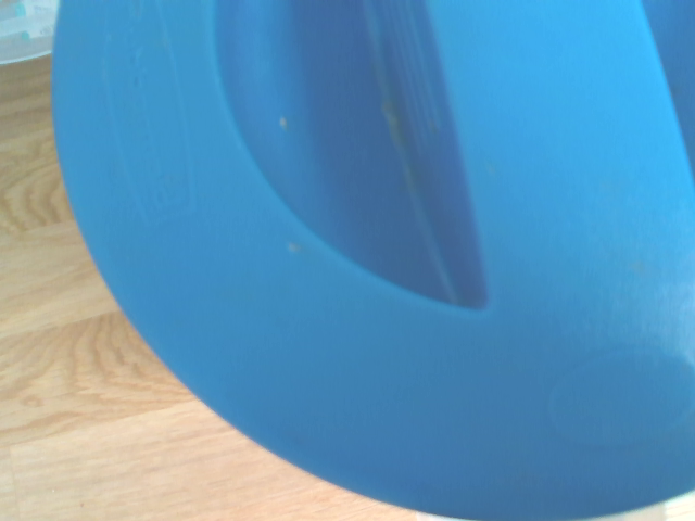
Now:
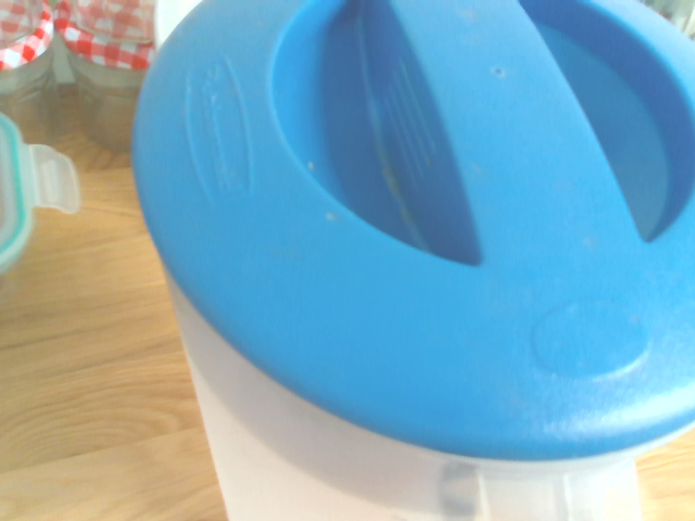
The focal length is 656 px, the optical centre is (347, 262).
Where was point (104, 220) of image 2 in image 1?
out of view
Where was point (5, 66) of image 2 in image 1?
out of view
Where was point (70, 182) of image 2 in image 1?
out of view
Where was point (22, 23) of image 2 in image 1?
out of view
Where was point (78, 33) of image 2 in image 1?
out of view
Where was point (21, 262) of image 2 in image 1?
out of view
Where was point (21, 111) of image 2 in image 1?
out of view
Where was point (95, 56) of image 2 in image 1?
out of view
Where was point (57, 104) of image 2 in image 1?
out of view
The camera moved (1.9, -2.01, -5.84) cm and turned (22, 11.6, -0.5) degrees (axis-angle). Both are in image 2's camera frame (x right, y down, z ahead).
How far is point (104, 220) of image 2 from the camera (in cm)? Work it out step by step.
Match in image 1: out of view, so can't triangulate
Depth ≈ 45.8 cm
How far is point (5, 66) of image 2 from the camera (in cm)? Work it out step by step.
Match in image 1: out of view, so can't triangulate
Depth ≈ 40.1 cm
